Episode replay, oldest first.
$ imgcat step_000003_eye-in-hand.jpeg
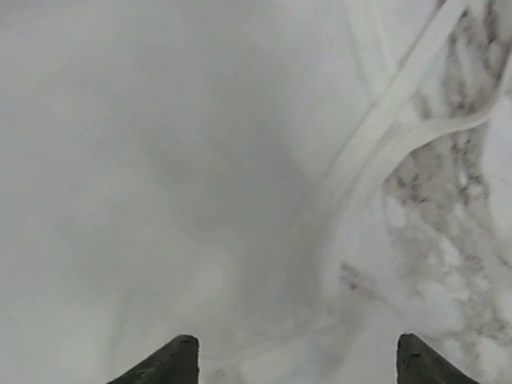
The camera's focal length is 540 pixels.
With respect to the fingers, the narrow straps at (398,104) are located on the right.
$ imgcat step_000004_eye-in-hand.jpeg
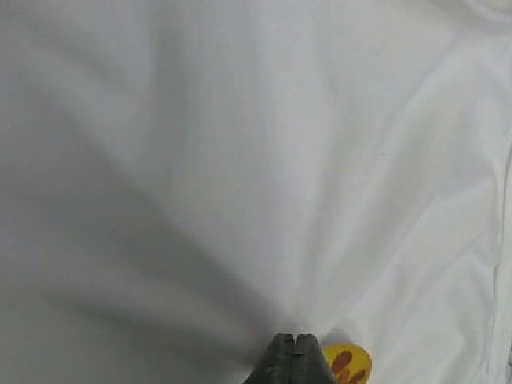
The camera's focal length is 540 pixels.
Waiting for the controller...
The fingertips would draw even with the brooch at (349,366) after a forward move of 0.005 metres.
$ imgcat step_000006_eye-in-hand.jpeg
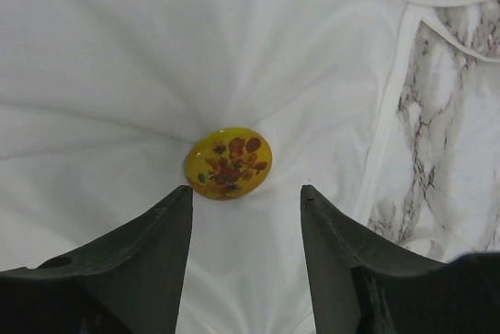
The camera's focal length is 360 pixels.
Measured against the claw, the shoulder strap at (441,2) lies right.
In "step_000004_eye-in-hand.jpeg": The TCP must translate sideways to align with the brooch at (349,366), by 0.016 metres to the right.
